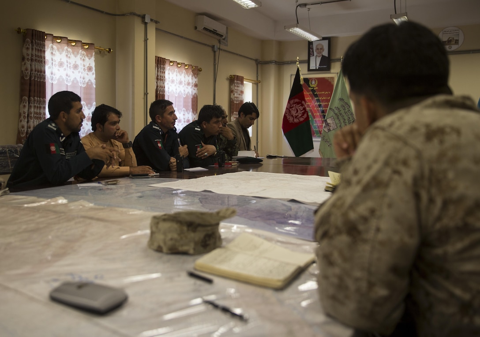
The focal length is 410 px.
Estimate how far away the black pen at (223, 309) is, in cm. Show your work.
Opposite edges: (203, 298), (247, 319)
True size across the view: about 9.5 cm
Apparent size = sqrt((247 - 203)^2 + (319 - 298)^2) = 49 px
Depth = focal length * true size / apparent size = 410 * 9.5 / 49 = 79.5 cm
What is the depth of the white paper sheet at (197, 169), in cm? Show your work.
Opposite edges: (184, 170), (207, 168)
True size across the view: about 19.0 cm
Apparent size = sqrt((207 - 184)^2 + (170 - 168)^2) = 23 px
Depth = focal length * true size / apparent size = 410 * 19.0 / 23 = 338.7 cm
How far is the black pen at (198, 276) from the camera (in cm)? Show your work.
Opposite edges: (186, 271), (213, 281)
True size across the view: about 6.6 cm
Apparent size = sqrt((213 - 186)^2 + (281 - 271)^2) = 29 px
Depth = focal length * true size / apparent size = 410 * 6.6 / 29 = 93.3 cm
